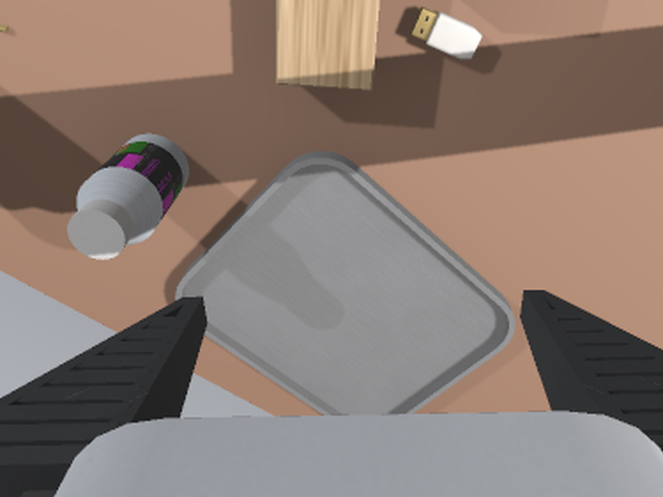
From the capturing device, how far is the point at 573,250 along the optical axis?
1.327 feet

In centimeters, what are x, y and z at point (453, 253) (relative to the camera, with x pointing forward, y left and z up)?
(40.5, -8.8, -0.4)

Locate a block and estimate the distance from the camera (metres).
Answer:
(327, 6), 0.300 metres

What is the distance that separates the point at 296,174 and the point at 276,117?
0.04 meters

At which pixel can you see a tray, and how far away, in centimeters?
(345, 294), 43.1 centimeters

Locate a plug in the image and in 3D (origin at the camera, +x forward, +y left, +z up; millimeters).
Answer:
[446, 34], at (322, -67, 124)

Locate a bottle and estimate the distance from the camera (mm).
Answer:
(128, 197), 316 mm

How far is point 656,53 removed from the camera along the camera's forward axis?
33.3 cm

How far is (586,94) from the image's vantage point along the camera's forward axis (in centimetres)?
34.7

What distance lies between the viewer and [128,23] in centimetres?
34.2

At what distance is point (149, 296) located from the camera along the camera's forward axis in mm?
444

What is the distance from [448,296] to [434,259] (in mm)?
35

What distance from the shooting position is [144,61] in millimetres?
353

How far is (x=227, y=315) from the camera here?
0.45 metres

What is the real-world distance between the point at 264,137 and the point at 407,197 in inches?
4.14

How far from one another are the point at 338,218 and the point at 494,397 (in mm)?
215

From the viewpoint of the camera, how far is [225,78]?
355 mm

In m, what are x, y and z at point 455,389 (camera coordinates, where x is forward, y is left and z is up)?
(0.478, -0.105, -0.119)
